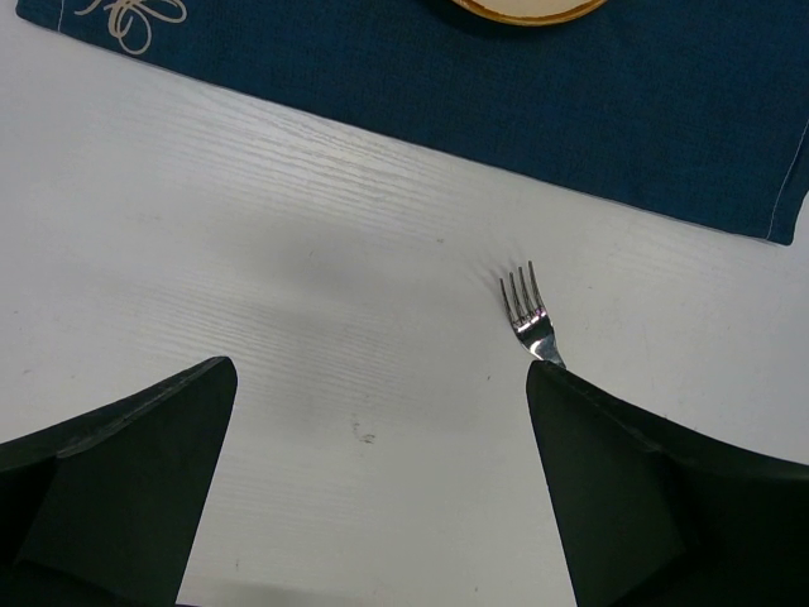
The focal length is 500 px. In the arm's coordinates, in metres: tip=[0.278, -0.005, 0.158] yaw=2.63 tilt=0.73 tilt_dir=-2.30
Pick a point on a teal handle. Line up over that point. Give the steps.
Teal handle: pixel (529, 312)
Going straight down, the gripper lands at: (344, 299)
Offset right in the image ≈ 0.113 m
Offset up in the image ≈ -0.011 m
Image right, in the arm's axes = (cos(yaw), sin(yaw)) = (cos(2.63), sin(2.63)) = (-0.872, 0.490)
Image up, in the arm's axes = (-sin(yaw), cos(yaw)) = (-0.490, -0.872)
Move = offset right × image right + offset up × image up = 0.113 × (-0.872, 0.490) + (-0.011) × (-0.490, -0.872) = (-0.093, 0.065) m
New position = tip + move = (0.278, -0.005) + (-0.093, 0.065) = (0.185, 0.060) m
Distance to move = √((-0.093)² + 0.065²) = 0.113 m
Lined up before moving (within 0.02 m)? 0.113 ≥ 0.02, so no
